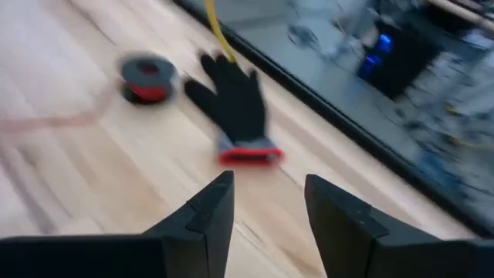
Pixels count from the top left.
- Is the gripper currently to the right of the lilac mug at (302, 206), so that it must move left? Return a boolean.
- Not visible.
